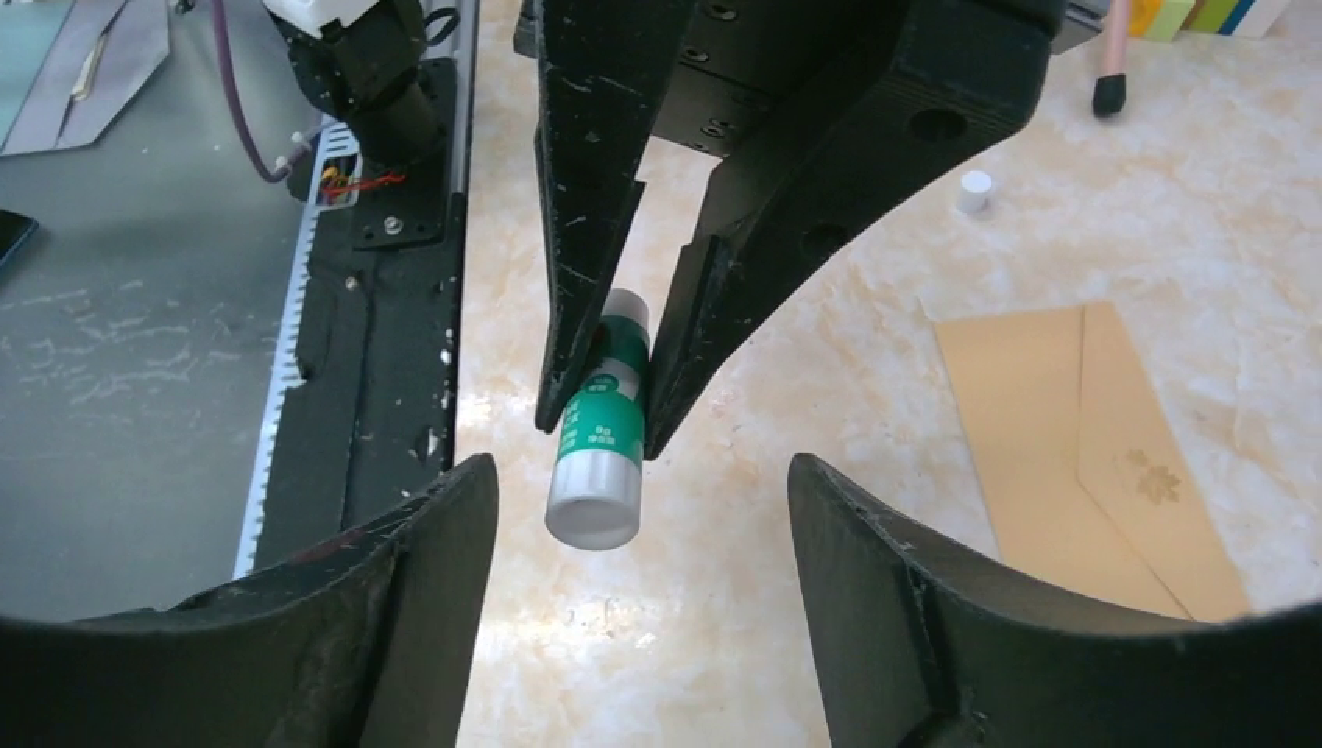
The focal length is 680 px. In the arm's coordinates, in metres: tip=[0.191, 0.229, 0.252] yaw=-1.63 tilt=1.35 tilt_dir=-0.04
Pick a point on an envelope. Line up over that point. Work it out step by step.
Envelope: at (1104, 529)
Where the gripper would land: (643, 471)
Error right in the picture: about 0.222 m
Error up in the picture: about 0.043 m, ignoring height (the point only appears below the landing spot because of the viewpoint)
Picture right, in the arm's axes = (cos(yaw), sin(yaw)) = (cos(-1.63), sin(-1.63)) = (-0.059, -0.998)
Picture up, in the arm's axes = (-sin(yaw), cos(yaw)) = (0.998, -0.059)
Move = error right * picture right + error up * picture up = 0.222 * (-0.059, -0.998) + 0.043 * (0.998, -0.059) = (0.030, -0.224) m
Target = tip + move = (0.191, 0.229) + (0.030, -0.224) = (0.221, 0.005) m
Distance to move = sqrt(0.030^2 + (-0.224)^2) = 0.226 m
Lined up before moving (within 0.02 m)? 0.226 >= 0.02, so no
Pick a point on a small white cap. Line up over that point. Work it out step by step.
Small white cap: at (975, 183)
Where the gripper would land: (643, 471)
Error right in the picture: about 0.194 m
Error up in the picture: about 0.270 m
Picture right, in the arm's axes = (cos(yaw), sin(yaw)) = (cos(-1.63), sin(-1.63)) = (-0.059, -0.998)
Picture up, in the arm's axes = (-sin(yaw), cos(yaw)) = (0.998, -0.059)
Move = error right * picture right + error up * picture up = 0.194 * (-0.059, -0.998) + 0.270 * (0.998, -0.059) = (0.258, -0.210) m
Target = tip + move = (0.191, 0.229) + (0.258, -0.210) = (0.449, 0.019) m
Distance to move = sqrt(0.258^2 + (-0.210)^2) = 0.333 m
Lined up before moving (within 0.02 m)? 0.333 >= 0.02, so no
